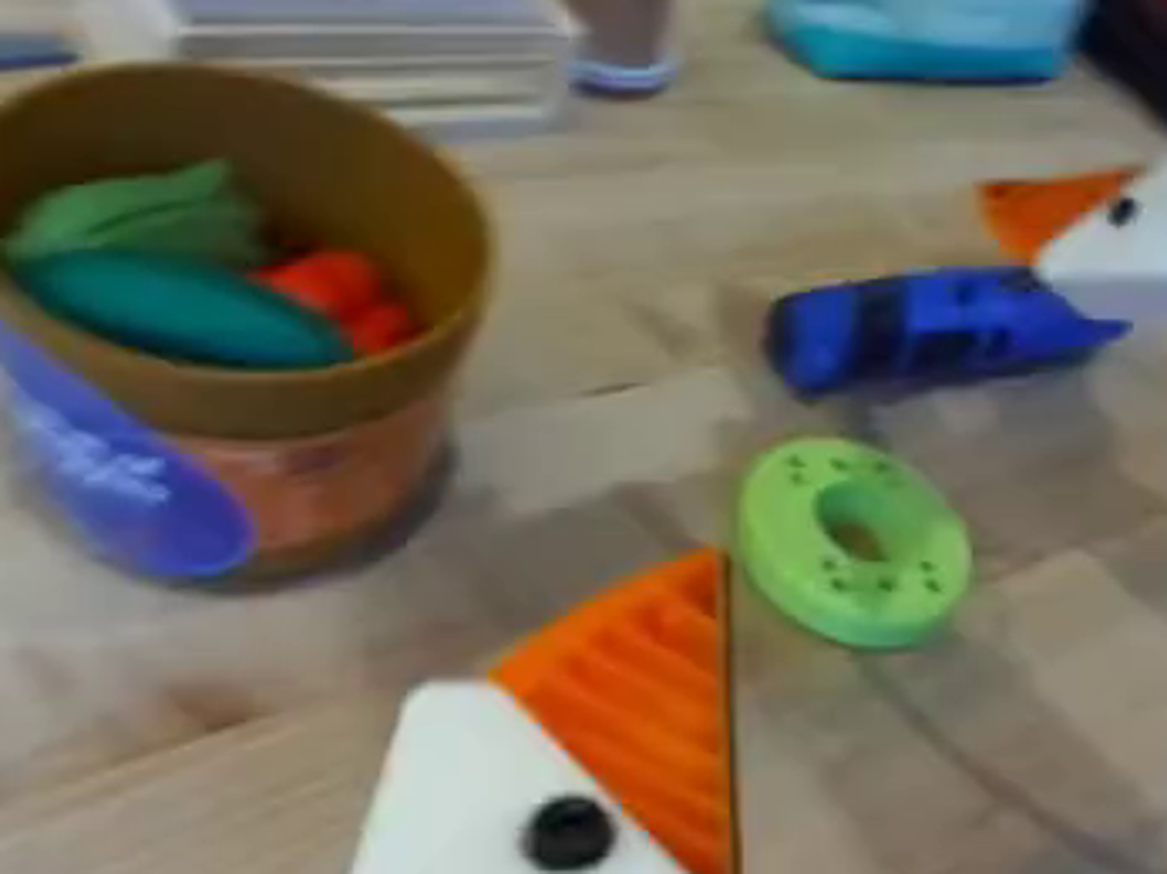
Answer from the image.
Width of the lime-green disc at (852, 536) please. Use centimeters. 9 centimeters
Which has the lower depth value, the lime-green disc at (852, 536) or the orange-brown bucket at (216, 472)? the orange-brown bucket
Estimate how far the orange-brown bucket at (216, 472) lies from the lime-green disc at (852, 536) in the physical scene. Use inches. 9 inches
